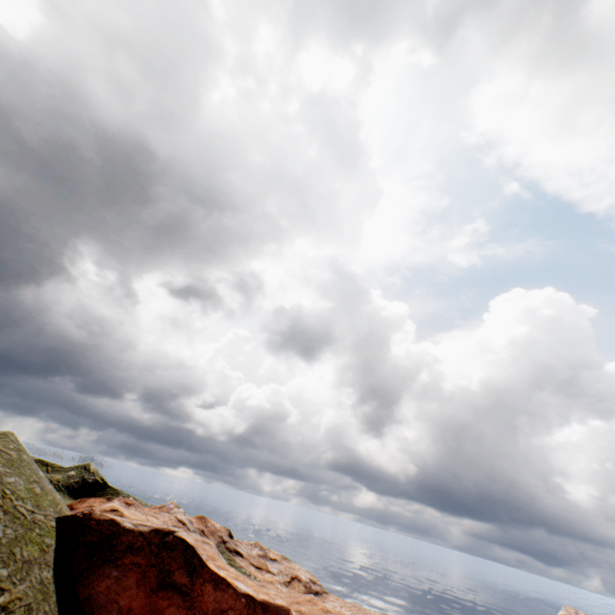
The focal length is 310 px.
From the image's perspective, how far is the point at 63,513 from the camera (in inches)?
1032

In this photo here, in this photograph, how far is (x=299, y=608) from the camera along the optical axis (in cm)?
3103

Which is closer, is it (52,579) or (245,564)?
(52,579)

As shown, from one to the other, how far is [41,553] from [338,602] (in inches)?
1438

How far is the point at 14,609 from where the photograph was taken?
59.1ft

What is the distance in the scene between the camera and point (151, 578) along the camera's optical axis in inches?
942

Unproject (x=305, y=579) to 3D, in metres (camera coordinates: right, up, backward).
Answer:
(-0.34, -38.32, -43.25)

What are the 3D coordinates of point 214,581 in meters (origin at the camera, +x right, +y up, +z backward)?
(-7.43, -21.97, -24.62)

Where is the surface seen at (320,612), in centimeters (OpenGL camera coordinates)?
(138, -3246, -3272)

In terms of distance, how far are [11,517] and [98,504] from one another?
8.97 metres

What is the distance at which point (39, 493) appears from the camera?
25281 millimetres

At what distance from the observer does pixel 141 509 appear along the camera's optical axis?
33156mm

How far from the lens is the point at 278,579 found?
40.3 meters

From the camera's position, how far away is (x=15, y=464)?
84.3ft

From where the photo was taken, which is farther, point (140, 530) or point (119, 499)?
point (119, 499)

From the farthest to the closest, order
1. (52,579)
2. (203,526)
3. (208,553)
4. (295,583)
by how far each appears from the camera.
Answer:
(295,583) → (203,526) → (208,553) → (52,579)

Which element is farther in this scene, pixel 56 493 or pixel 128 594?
pixel 56 493

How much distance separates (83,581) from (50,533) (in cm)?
433

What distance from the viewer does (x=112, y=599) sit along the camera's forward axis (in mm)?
22266

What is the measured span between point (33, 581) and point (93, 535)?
487 centimetres

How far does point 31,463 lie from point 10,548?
29.6ft

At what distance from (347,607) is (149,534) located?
29349mm

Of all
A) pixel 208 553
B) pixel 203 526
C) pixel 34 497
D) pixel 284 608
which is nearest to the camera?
pixel 34 497
